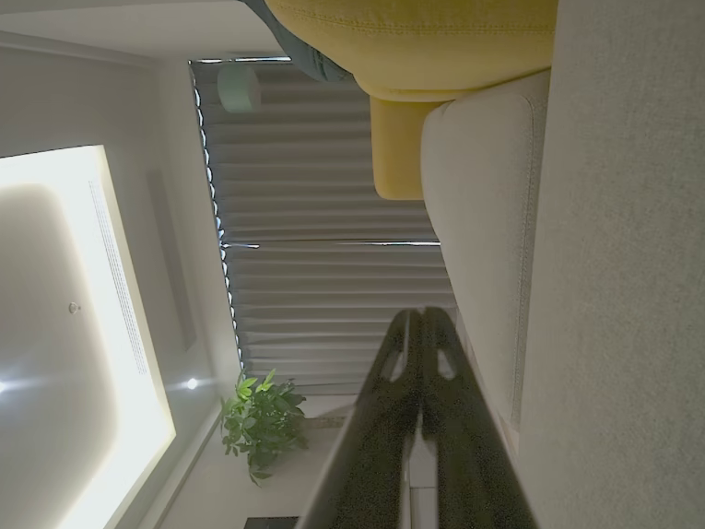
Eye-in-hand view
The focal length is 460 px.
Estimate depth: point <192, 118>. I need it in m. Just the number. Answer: 3.852
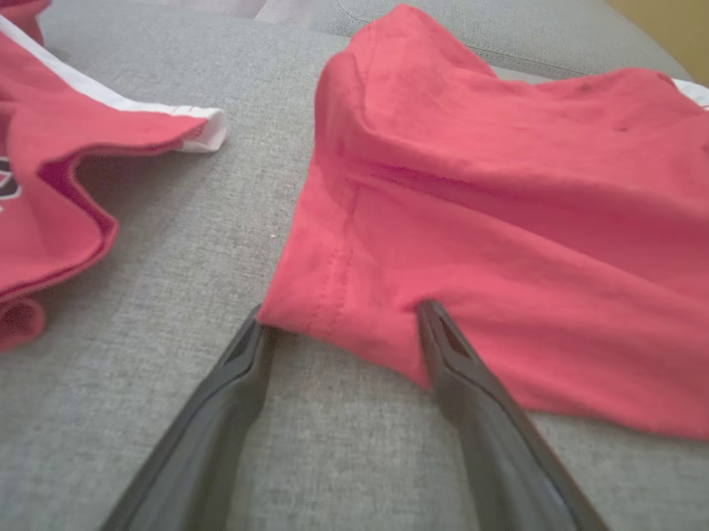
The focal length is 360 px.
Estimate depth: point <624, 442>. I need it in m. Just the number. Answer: 0.091
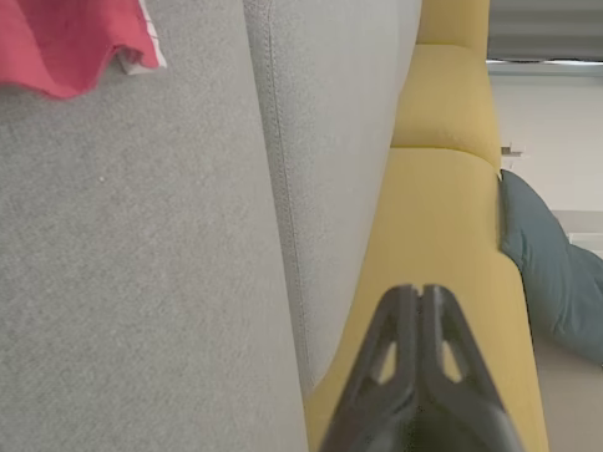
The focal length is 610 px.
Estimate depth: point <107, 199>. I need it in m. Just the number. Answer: 0.235
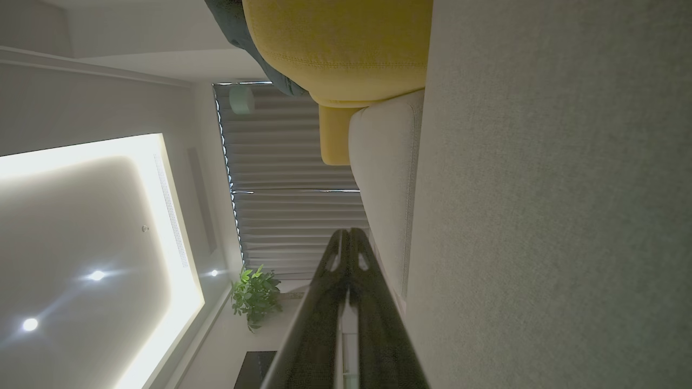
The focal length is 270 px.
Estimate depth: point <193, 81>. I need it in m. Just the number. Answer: 3.155
